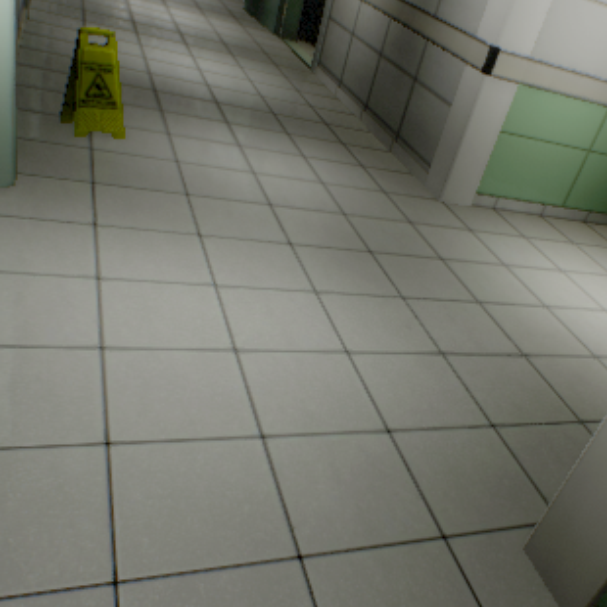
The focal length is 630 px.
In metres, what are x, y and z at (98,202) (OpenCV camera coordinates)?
(-1.04, -0.51, 3.45)

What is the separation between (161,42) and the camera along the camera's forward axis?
693cm

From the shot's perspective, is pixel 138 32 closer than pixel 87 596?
No

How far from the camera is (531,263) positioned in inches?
167

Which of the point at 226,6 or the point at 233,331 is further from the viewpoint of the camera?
the point at 226,6

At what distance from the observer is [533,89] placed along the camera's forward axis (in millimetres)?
4550

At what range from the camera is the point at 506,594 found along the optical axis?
183 centimetres

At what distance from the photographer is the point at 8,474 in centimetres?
187

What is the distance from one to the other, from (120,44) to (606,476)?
241 inches

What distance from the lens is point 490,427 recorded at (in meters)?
2.53

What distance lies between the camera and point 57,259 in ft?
9.49

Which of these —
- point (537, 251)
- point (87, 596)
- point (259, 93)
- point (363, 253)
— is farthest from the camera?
point (259, 93)

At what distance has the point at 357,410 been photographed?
2.45 m

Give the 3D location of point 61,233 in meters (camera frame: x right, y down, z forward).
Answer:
(-1.10, -0.31, 3.08)

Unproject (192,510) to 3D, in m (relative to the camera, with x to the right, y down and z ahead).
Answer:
(-0.32, 0.62, 1.88)

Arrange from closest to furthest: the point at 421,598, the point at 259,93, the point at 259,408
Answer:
1. the point at 421,598
2. the point at 259,408
3. the point at 259,93

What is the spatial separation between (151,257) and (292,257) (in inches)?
29.4

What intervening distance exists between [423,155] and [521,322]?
7.14ft

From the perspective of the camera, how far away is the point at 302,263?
3.41m

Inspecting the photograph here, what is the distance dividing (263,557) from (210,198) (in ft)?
8.14

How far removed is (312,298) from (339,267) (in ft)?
1.42

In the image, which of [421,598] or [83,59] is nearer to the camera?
[421,598]

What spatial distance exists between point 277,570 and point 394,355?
4.27 feet
